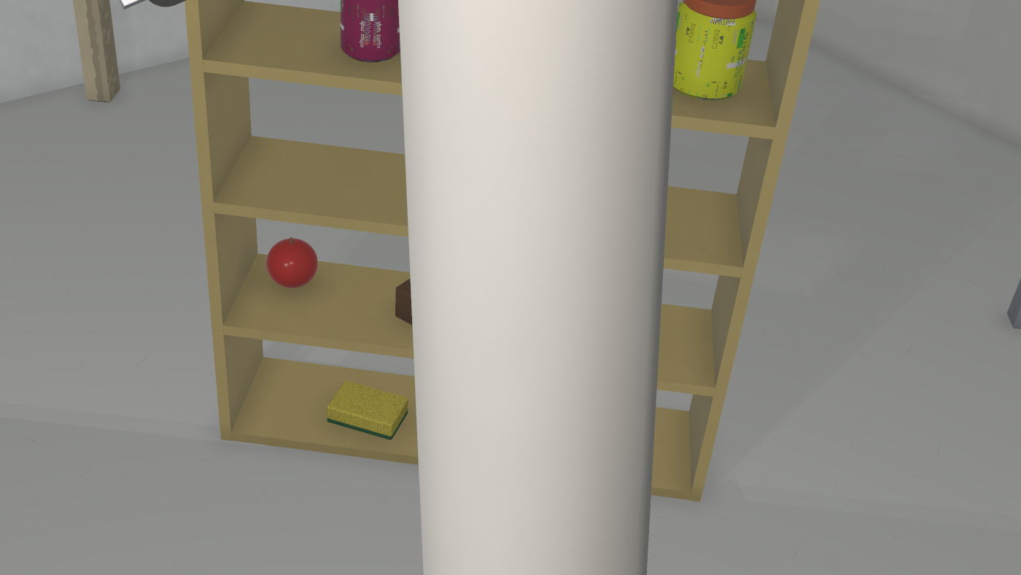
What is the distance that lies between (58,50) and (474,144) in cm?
240.1

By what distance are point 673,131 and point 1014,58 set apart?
0.73m

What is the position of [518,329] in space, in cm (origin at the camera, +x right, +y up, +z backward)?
(0.2, -1.0, -28.6)

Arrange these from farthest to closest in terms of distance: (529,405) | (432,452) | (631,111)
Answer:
1. (432,452)
2. (529,405)
3. (631,111)

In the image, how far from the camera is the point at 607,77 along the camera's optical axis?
10.36 inches

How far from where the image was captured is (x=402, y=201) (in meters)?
1.53

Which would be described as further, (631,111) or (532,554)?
(532,554)

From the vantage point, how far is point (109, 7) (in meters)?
2.40

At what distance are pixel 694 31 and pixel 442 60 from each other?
3.705 ft

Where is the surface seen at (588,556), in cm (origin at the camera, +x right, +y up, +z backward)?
(2.0, -6.9, -31.8)

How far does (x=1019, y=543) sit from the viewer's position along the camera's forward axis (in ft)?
5.51

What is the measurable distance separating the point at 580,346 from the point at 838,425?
5.385ft

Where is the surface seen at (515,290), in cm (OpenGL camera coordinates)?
(0.1, -0.1, -28.2)

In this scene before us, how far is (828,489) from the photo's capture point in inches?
68.30

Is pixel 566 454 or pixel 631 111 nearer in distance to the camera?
pixel 631 111

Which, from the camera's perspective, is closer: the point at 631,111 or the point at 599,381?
the point at 631,111

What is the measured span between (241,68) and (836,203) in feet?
4.46

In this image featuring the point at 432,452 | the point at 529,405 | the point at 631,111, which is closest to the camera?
the point at 631,111

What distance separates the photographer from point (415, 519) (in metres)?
1.63

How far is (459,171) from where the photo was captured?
0.27 m

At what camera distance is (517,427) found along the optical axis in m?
0.30

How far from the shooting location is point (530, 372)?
0.954 ft

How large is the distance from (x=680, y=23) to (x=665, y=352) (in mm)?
462
